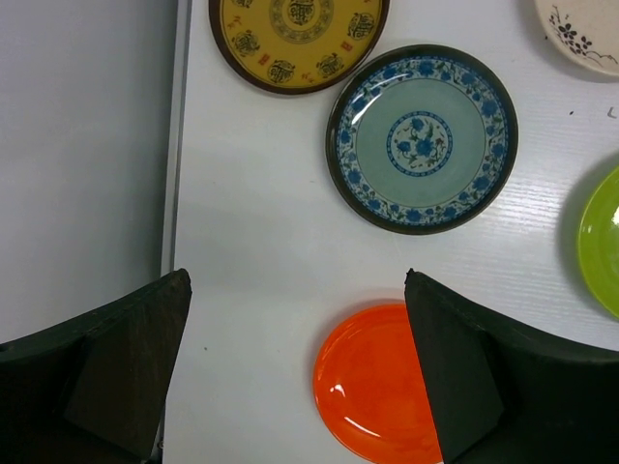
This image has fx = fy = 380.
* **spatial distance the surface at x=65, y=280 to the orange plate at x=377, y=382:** 29.2 centimeters
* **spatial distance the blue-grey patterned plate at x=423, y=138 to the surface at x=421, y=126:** 1.1 centimeters
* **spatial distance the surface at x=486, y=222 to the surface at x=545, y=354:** 27.4 centimeters
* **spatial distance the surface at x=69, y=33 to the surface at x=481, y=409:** 37.3 centimeters
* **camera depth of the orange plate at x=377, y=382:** 34.3 centimeters
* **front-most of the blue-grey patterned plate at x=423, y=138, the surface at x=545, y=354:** the surface at x=545, y=354
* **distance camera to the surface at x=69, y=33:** 29.9 centimeters
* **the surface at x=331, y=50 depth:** 31.9 centimeters
